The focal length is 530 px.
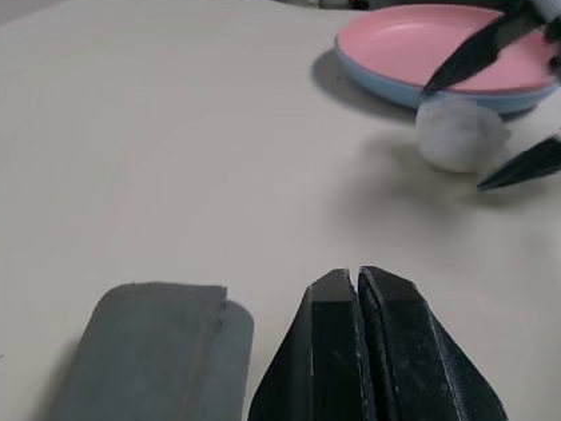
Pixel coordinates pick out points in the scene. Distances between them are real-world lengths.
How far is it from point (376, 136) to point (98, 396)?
0.255 m

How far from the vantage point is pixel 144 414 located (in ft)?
0.508

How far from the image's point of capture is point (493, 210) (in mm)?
292

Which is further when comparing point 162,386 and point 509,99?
point 509,99

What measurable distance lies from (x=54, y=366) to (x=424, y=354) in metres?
0.180

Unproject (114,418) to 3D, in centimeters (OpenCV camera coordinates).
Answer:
(-4.9, 6.2, 15.4)

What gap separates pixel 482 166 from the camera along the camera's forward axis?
32.1 cm

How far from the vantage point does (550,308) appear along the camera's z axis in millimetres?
232

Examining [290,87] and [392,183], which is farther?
[290,87]

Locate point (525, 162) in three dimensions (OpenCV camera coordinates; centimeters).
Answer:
(13.3, -2.6, 28.0)

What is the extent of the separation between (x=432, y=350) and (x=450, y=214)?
0.769ft

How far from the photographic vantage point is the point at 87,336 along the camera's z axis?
180 millimetres

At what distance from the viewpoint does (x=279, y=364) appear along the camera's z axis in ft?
0.230

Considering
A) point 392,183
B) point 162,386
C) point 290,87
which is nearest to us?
point 162,386

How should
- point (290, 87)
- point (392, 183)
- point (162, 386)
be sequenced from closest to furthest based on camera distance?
point (162, 386)
point (392, 183)
point (290, 87)

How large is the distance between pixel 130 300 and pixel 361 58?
1.057ft

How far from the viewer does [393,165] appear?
0.329 metres

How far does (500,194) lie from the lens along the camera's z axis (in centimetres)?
30.5

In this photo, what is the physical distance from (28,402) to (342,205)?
0.179m

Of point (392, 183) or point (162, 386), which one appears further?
point (392, 183)

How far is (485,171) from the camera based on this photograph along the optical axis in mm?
322

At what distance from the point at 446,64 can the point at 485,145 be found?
0.052 metres

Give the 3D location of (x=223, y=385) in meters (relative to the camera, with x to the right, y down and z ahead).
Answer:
(-0.019, 0.058, 0.171)
